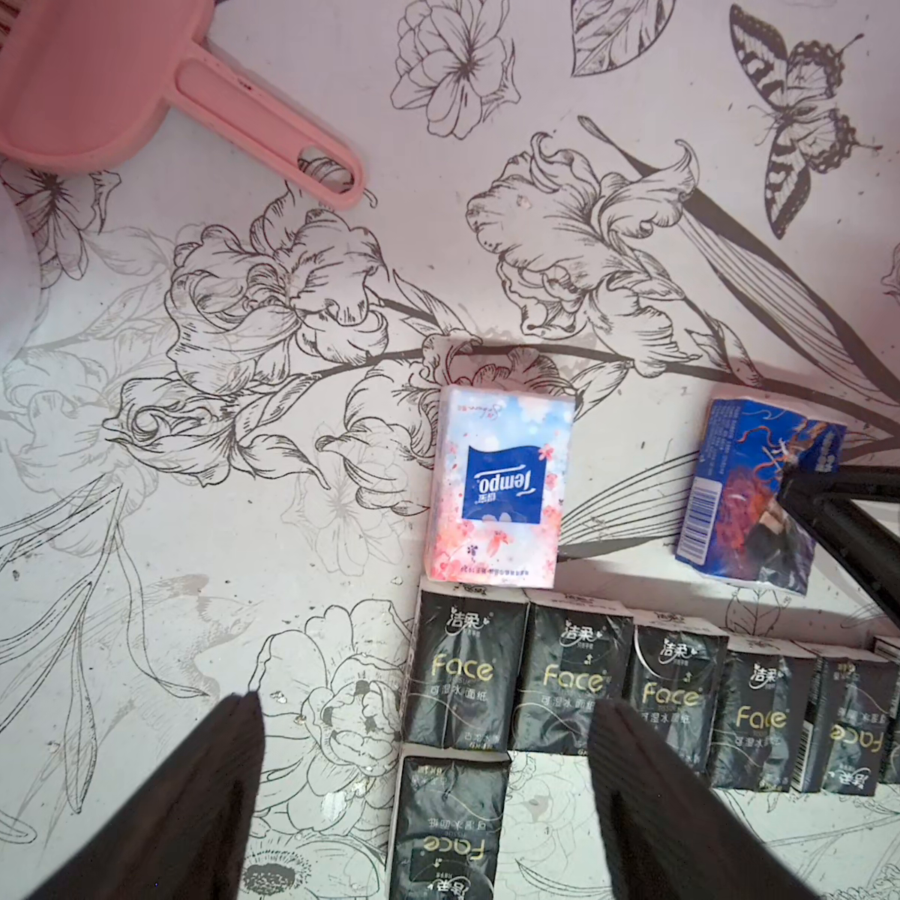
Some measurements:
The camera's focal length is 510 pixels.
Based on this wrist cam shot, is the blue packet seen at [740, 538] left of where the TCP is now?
no
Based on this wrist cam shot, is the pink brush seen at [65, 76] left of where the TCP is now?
yes
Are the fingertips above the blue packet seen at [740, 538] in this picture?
No.
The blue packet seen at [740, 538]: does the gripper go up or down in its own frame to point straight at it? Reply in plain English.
In the end effector's frame, the vertical direction toward the blue packet seen at [740, 538] is down.
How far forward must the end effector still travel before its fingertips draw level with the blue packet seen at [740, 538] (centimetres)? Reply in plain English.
Depth-wise, along the approach, the blue packet seen at [740, 538] lies in front of the fingers by 11.8 centimetres.
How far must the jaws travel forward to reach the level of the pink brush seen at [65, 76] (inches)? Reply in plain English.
Projected onto the approach axis, the distance from the fingertips to the pink brush seen at [65, 76] comes to 6.5 inches.
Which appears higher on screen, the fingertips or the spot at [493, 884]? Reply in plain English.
In the picture, the fingertips appear higher than the spot at [493, 884].
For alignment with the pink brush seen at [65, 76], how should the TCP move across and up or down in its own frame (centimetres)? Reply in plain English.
To center the pink brush seen at [65, 76] on the tool axis, the gripper moves 13.7 centimetres left and 11.7 centimetres up.
